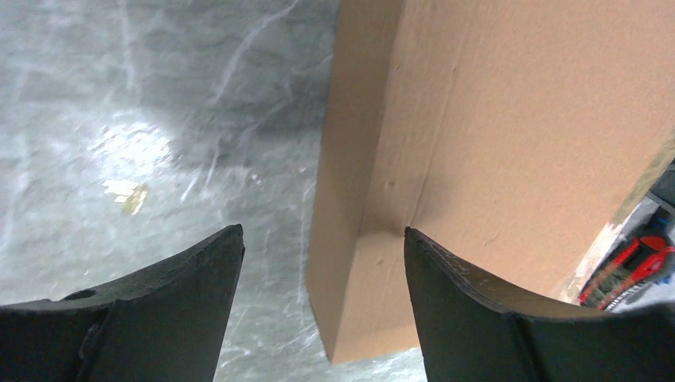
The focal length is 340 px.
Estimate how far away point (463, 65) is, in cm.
11.6
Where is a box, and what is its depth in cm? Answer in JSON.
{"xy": [497, 143], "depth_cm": 13.9}
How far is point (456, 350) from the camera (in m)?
0.084
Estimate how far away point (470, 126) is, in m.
0.130
